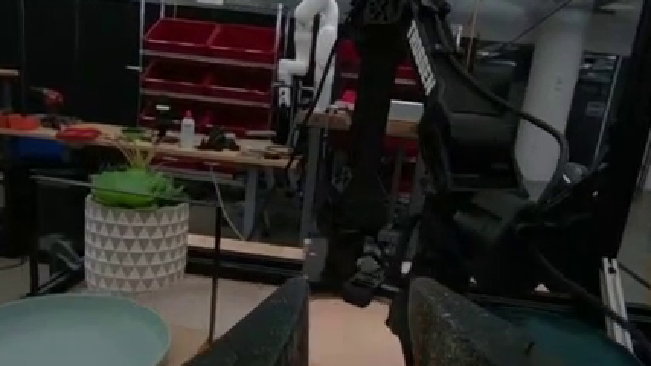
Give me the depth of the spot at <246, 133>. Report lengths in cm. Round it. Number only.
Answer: 366
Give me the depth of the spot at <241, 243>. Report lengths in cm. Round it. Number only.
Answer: 90
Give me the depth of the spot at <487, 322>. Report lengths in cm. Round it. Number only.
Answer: 8
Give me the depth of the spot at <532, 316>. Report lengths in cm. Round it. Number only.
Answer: 69
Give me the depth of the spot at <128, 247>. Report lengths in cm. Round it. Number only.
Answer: 63
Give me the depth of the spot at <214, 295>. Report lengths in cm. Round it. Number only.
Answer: 67
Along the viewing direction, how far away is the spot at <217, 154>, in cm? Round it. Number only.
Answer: 298
